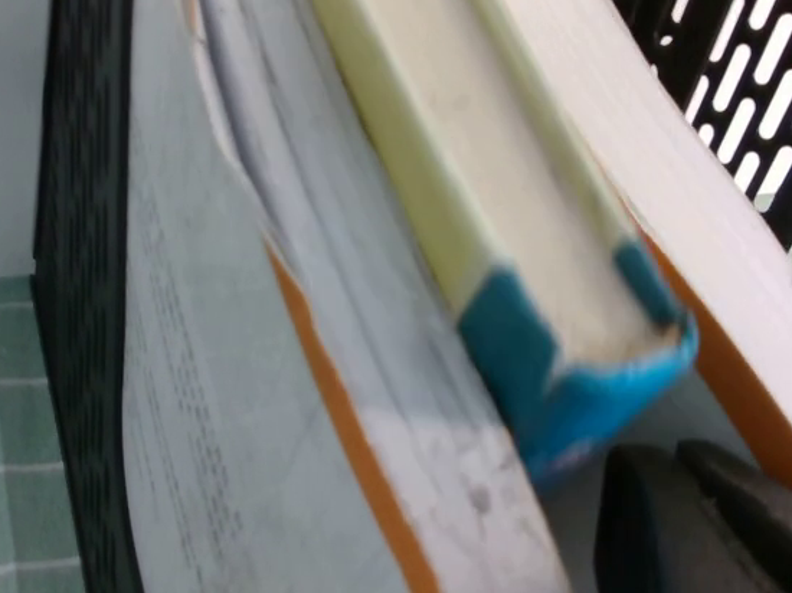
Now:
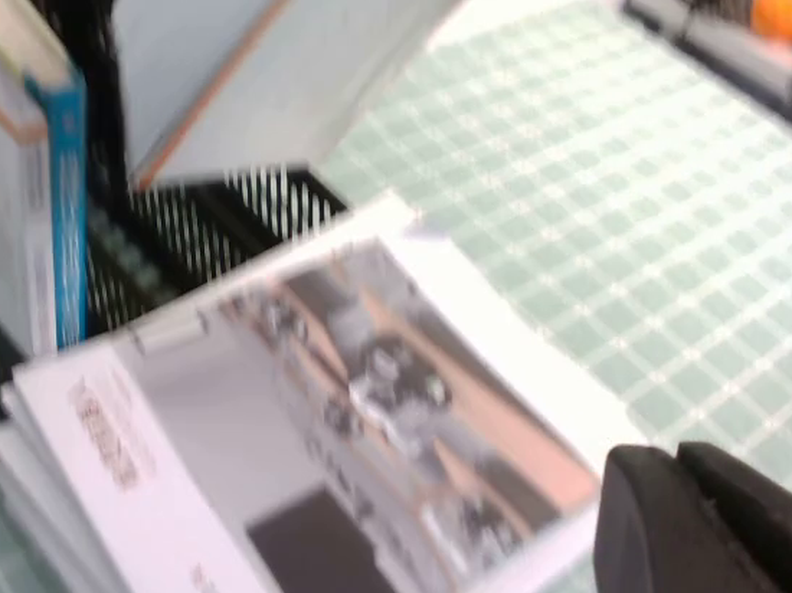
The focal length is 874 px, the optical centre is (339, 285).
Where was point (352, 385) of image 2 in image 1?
out of view
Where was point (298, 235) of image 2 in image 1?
hidden
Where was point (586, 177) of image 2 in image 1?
out of view
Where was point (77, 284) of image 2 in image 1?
out of view
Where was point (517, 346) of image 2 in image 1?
out of view
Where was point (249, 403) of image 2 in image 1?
out of view
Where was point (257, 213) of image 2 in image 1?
hidden
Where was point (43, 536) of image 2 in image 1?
out of view
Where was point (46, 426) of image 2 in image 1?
out of view
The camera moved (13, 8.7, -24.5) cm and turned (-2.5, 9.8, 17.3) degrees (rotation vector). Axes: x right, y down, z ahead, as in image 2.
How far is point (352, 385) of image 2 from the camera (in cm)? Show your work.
Match in image 1: out of view, so can't triangulate
Estimated depth ~ 48.0 cm
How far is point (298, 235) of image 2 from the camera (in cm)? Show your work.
Match in image 1: hidden, so can't triangulate
Estimated depth ~ 61.6 cm
